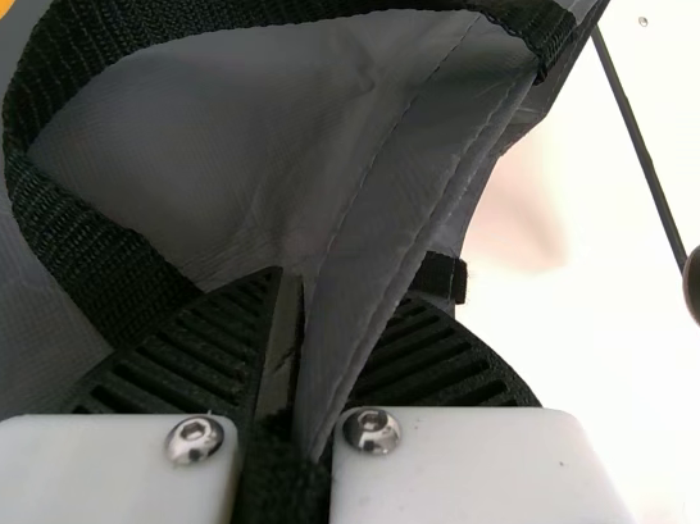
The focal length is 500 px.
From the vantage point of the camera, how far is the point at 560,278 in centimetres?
41.7

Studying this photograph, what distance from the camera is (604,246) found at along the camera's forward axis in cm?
44.5

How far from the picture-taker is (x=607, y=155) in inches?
18.71

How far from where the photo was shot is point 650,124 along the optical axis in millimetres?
513

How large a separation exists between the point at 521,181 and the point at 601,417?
20.1 centimetres

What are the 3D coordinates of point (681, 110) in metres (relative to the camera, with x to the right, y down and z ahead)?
(0.365, -0.167, 0.539)

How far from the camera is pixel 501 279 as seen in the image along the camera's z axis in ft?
1.297

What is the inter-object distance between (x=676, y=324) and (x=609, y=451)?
14.3cm

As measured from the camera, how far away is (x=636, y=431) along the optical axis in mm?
412

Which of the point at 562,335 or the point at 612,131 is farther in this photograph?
the point at 612,131

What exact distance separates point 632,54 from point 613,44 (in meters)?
0.028

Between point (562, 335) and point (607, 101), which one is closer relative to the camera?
point (562, 335)

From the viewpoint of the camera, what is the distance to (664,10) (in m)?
0.574

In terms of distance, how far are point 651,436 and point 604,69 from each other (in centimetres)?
35.5

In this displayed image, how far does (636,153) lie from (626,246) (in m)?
0.108

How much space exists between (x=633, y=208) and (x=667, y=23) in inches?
10.57

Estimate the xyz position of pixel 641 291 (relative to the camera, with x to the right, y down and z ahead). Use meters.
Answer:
(0.262, 0.026, 0.449)

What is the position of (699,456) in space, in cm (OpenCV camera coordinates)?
(29.7, 16.5, 43.0)

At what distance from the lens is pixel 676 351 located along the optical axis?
17.65 inches

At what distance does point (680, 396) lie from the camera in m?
0.438
